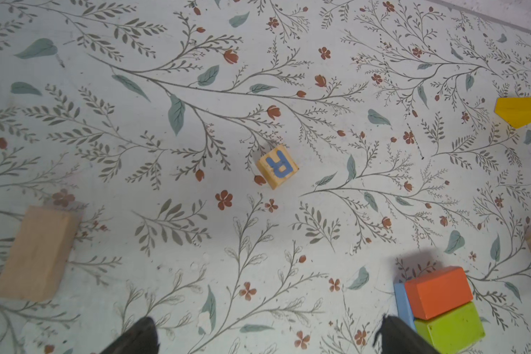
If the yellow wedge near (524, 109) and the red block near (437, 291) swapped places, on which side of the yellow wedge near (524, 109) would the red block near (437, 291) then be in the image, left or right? right
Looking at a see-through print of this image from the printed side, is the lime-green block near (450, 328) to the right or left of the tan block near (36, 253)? right
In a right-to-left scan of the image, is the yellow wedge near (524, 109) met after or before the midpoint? before
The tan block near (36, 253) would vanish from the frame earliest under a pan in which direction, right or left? right
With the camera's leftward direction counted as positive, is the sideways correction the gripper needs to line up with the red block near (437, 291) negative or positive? negative
